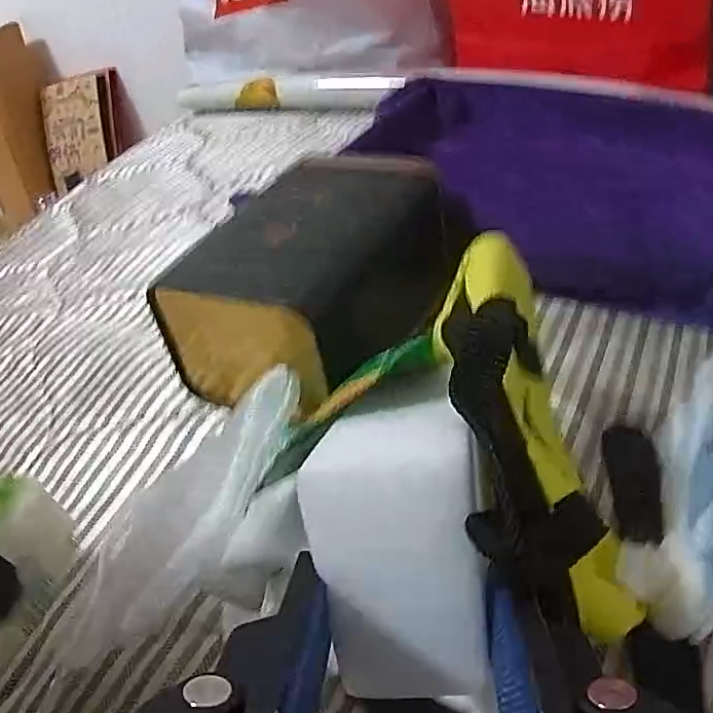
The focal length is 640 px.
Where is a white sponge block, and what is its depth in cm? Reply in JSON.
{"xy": [387, 490], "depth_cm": 10.5}
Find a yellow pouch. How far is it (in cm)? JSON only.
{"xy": [553, 527], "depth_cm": 13.5}
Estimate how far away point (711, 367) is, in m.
0.26
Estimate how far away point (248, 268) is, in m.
0.22
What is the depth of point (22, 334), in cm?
33.2
